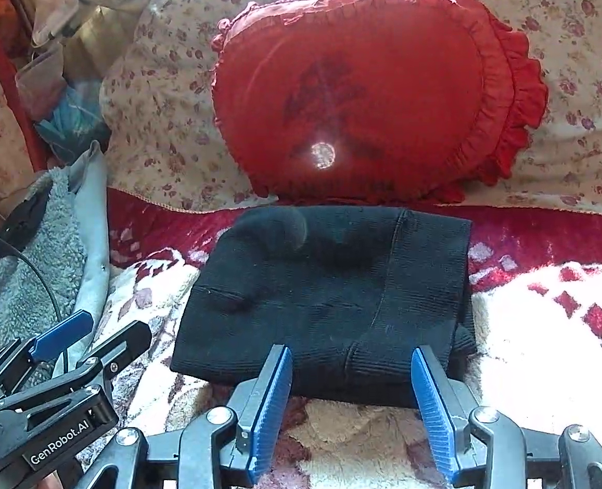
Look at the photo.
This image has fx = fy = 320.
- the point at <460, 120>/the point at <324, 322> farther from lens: The point at <460, 120>.
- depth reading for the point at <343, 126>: 0.336 meters.
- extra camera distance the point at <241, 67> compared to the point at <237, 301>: 0.131 meters.
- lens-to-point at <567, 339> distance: 0.155 meters.
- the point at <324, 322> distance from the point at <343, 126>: 0.228 meters.
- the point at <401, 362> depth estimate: 0.146 meters.
